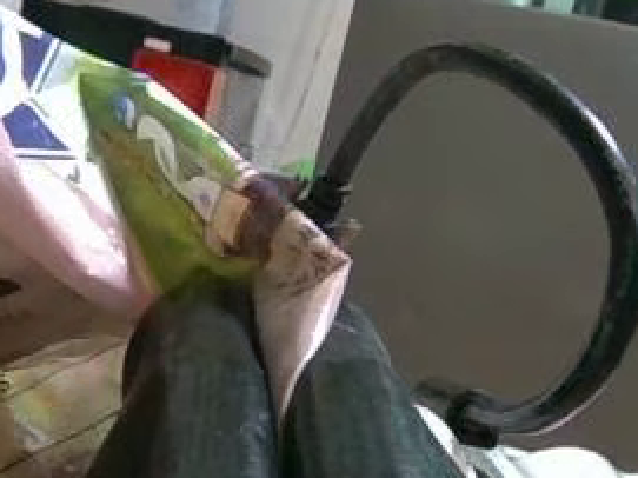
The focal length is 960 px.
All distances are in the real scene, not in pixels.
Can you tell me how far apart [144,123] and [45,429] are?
4.0 centimetres

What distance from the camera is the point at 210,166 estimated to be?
0.093m

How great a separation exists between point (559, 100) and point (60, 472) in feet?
0.300

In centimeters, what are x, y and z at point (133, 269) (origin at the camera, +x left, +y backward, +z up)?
(1.9, -9.7, -0.3)

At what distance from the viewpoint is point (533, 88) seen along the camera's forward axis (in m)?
0.154

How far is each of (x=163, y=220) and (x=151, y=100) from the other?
14 mm

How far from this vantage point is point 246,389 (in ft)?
0.225

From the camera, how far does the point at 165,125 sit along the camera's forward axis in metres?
0.098

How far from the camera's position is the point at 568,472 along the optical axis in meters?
0.248

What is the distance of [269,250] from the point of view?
84mm

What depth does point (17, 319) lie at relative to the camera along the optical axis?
4.18 inches

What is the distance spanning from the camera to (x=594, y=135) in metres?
0.147

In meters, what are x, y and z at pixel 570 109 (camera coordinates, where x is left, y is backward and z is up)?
(-0.037, -0.149, 0.019)

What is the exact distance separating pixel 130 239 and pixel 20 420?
3.0 centimetres

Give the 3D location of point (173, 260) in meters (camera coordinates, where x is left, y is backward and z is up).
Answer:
(0.015, -0.094, -0.002)

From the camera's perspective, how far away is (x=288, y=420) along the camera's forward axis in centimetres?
6.9
